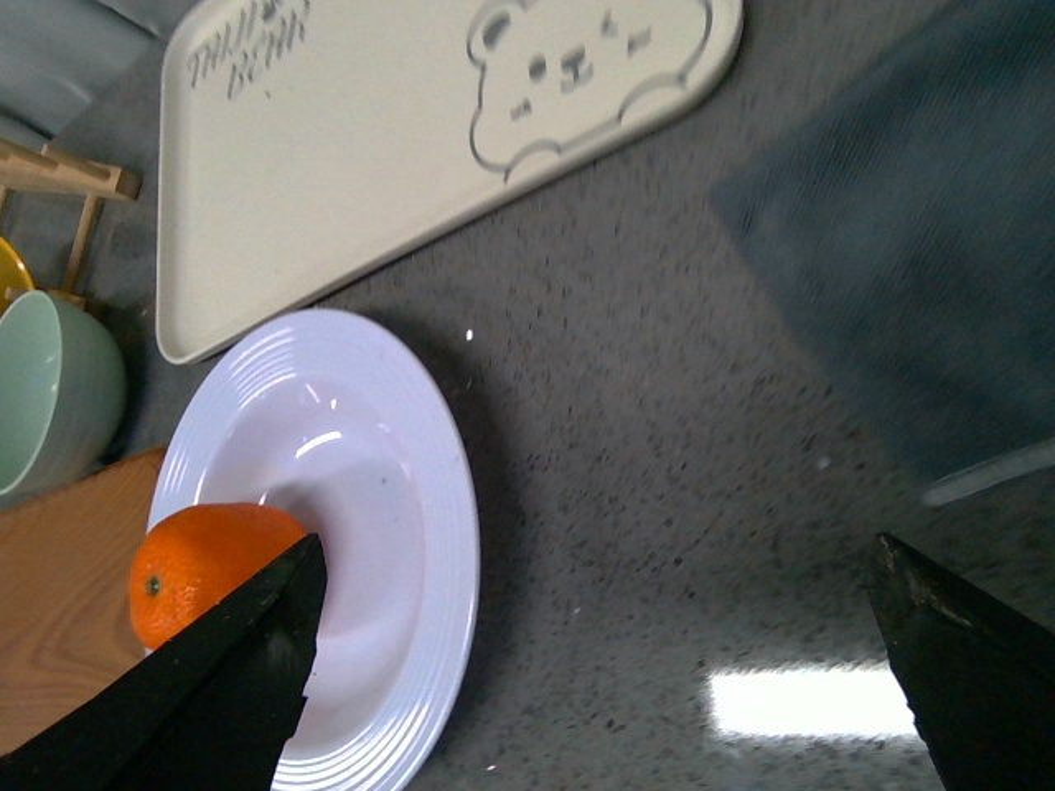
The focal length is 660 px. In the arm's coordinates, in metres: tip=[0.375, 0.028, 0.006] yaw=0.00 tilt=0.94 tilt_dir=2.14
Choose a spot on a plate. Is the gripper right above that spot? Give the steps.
Plate: at (320, 421)
Spot straight below the gripper: (796, 555)
Offset right in the picture ≈ -0.210 m
Offset up in the picture ≈ 0.060 m
Picture right, in the arm's axes = (cos(yaw), sin(yaw)) = (cos(0.00), sin(0.00)) = (1.000, 0.000)
Picture up, in the arm's axes = (-sin(yaw), cos(yaw)) = (0.000, 1.000)
Move = offset right · picture right + offset up · picture up = -0.210 · (1.000, 0.000) + 0.060 · (0.000, 1.000) = (-0.210, 0.060) m
Goal = tip + move = (0.375, 0.028) + (-0.210, 0.060) = (0.165, 0.088) m
Length of the move = √((-0.210)² + 0.060²) = 0.218 m
Lined up (within 0.02 m)? 0.218 ≥ 0.02, so no
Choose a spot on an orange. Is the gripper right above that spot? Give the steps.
Orange: at (203, 551)
Spot straight below the gripper: (796, 555)
Offset right in the picture ≈ -0.214 m
Offset up in the picture ≈ -0.002 m
Picture right, in the arm's axes = (cos(yaw), sin(yaw)) = (cos(0.00), sin(0.00)) = (1.000, 0.000)
Picture up, in the arm's axes = (-sin(yaw), cos(yaw)) = (0.000, 1.000)
Move = offset right · picture right + offset up · picture up = -0.214 · (1.000, 0.000) + (-0.002) · (0.000, 1.000) = (-0.214, -0.002) m
Goal = tip + move = (0.375, 0.028) + (-0.214, -0.002) = (0.161, 0.026) m
Length of the move = √((-0.214)² + (-0.002)²) = 0.214 m
Lined up (within 0.02 m)? 0.214 ≥ 0.02, so no
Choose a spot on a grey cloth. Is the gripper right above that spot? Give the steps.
Grey cloth: at (895, 221)
Spot straight below the gripper: (796, 555)
Offset right in the picture ≈ 0.037 m
Offset up in the picture ≈ 0.096 m
Picture right, in the arm's axes = (cos(yaw), sin(yaw)) = (cos(0.00), sin(0.00)) = (1.000, 0.000)
Picture up, in the arm's axes = (-sin(yaw), cos(yaw)) = (0.000, 1.000)
Move = offset right · picture right + offset up · picture up = 0.037 · (1.000, 0.000) + 0.096 · (0.000, 1.000) = (0.037, 0.096) m
Goal = tip + move = (0.375, 0.028) + (0.037, 0.096) = (0.412, 0.124) m
Length of the move = √(0.037² + 0.096²) = 0.103 m
Lined up (within 0.02 m)? 0.103 ≥ 0.02, so no
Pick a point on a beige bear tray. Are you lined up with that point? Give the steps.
Beige bear tray: at (338, 131)
Spot straight below the gripper: (796, 555)
Offset right in the picture ≈ -0.223 m
Offset up in the picture ≈ 0.227 m
Picture right, in the arm's axes = (cos(yaw), sin(yaw)) = (cos(0.00), sin(0.00)) = (1.000, 0.000)
Picture up, in the arm's axes = (-sin(yaw), cos(yaw)) = (0.000, 1.000)
Move = offset right · picture right + offset up · picture up = -0.223 · (1.000, 0.000) + 0.227 · (0.000, 1.000) = (-0.223, 0.227) m
Goal = tip + move = (0.375, 0.028) + (-0.223, 0.227) = (0.152, 0.255) m
Length of the move = √((-0.223)² + 0.227²) = 0.318 m
Lined up (within 0.02 m)? 0.318 ≥ 0.02, so no
